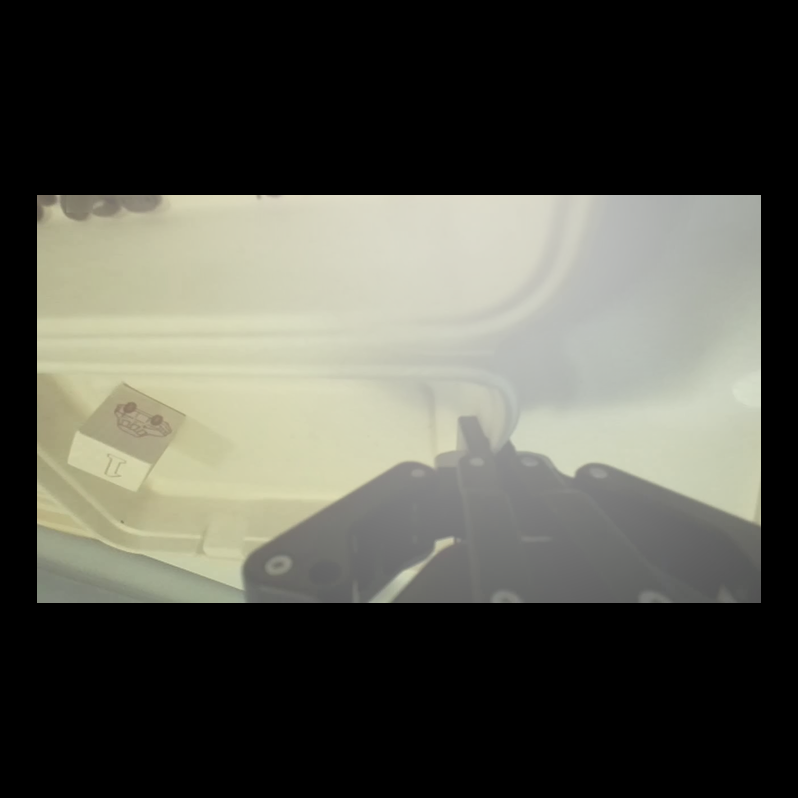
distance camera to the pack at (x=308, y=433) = 20.7 centimeters
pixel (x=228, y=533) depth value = 23.2 centimeters
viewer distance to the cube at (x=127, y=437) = 19.1 centimeters
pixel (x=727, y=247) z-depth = 12.4 centimeters
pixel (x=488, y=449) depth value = 13.6 centimeters
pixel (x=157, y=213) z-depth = 14.3 centimeters
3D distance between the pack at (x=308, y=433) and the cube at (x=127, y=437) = 8.1 centimeters
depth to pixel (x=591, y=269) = 13.6 centimeters
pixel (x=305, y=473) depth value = 22.7 centimeters
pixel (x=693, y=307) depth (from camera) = 13.8 centimeters
